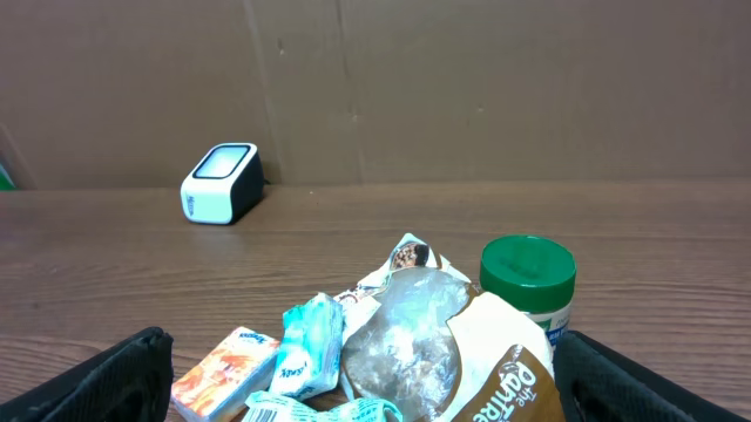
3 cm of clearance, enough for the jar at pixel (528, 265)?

nope

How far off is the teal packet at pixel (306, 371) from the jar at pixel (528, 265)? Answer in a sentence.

The distance from the jar at pixel (528, 265) to the teal packet at pixel (306, 371) is 17.6 cm.

